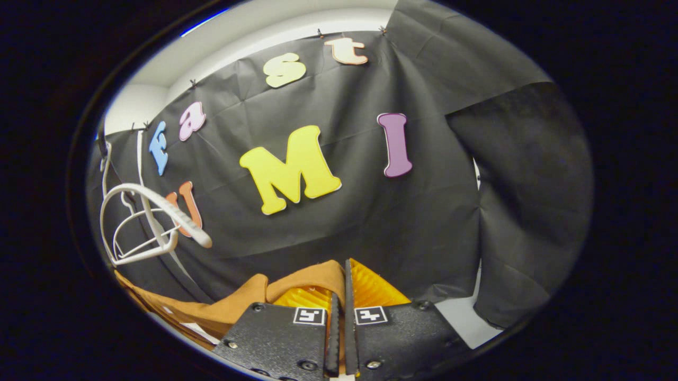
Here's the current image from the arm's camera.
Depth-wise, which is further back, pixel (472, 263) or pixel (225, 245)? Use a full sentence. Depth comparison of pixel (472, 263) and pixel (225, 245): the farther is pixel (472, 263).
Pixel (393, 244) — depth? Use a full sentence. The distance between the lens and pixel (393, 244) is 72.5 cm.
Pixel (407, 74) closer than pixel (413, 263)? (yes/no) Yes
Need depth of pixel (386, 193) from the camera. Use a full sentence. Along the camera's viewing axis, pixel (386, 193) is 68.3 cm out.
